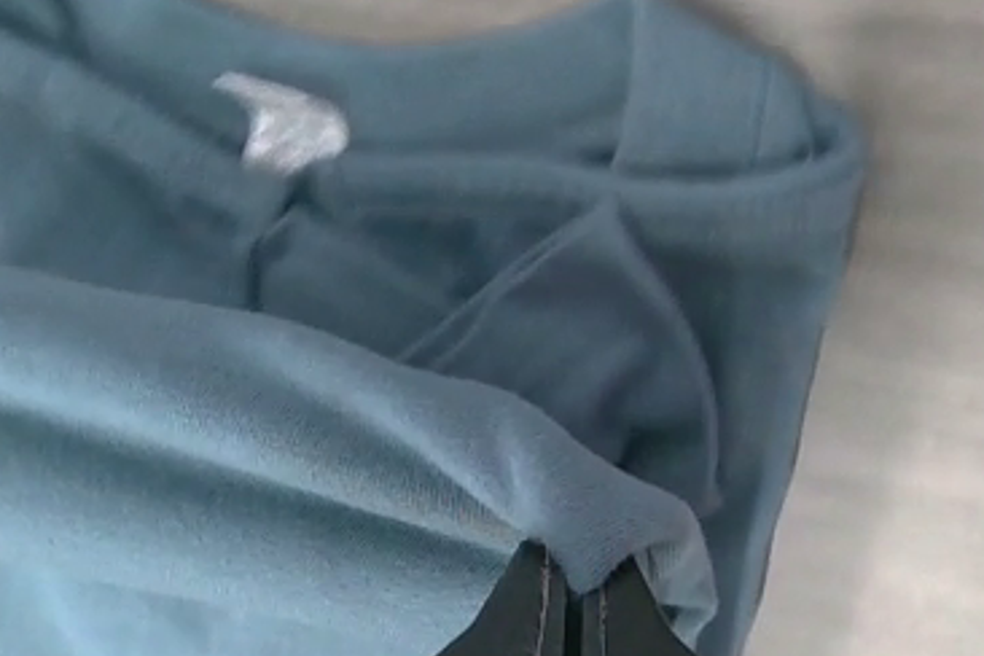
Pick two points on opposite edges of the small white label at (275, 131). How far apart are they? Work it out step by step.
Physical size ≈ 1.9 cm
Edges: (264, 169), (289, 86)
Size in pixels = √((289 − 264)² + (169 − 86)²) = 87 px
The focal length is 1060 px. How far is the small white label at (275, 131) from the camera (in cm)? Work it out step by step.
Distance = focal length × physical size / size in pixels = 1060 × 1.9 / 87 = 23.1 cm
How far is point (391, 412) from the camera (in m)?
0.154
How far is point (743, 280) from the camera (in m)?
0.200
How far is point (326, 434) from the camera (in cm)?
15.7
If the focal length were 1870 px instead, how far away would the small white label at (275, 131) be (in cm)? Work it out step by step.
Distance = focal length × physical size / size in pixels = 1870 × 1.9 / 87 = 40.8 cm
